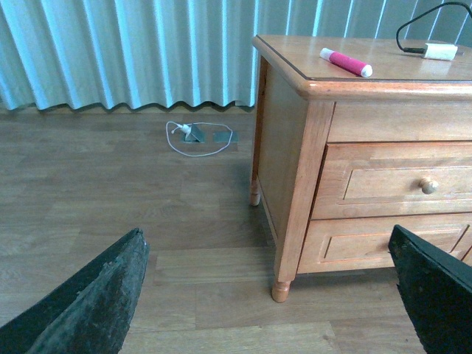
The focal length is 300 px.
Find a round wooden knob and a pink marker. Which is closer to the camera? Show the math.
Round wooden knob: pixel (428, 184), depth ≈ 49.4 cm
Pink marker: pixel (344, 62), depth ≈ 42.0 cm
Comparison: 42.0 < 49.4
Answer: pink marker
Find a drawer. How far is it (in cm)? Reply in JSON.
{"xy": [369, 180], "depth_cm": 48.3}
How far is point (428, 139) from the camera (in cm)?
45.2
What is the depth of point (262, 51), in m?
0.587
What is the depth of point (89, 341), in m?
0.073
